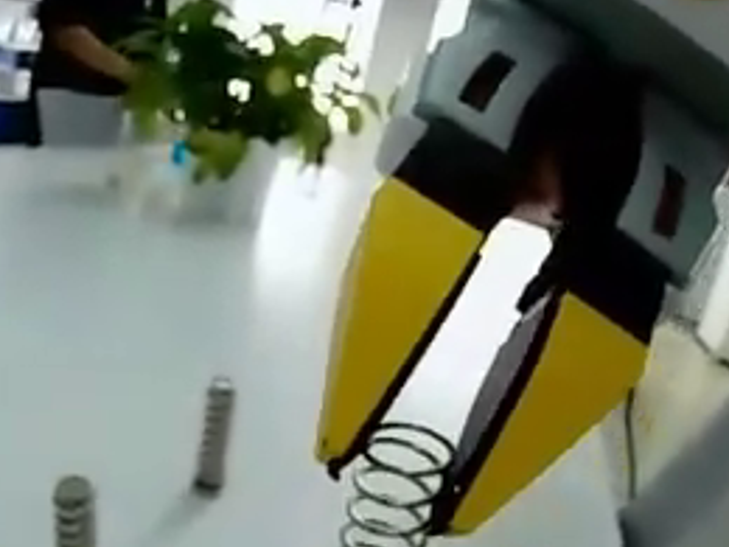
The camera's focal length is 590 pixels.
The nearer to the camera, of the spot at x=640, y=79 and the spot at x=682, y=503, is the spot at x=640, y=79.
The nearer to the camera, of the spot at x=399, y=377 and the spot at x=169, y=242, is the spot at x=399, y=377.
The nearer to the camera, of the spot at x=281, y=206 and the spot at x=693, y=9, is the spot at x=693, y=9.
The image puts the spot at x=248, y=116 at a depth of 82 centimetres.
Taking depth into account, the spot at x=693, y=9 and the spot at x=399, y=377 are 12 centimetres apart.
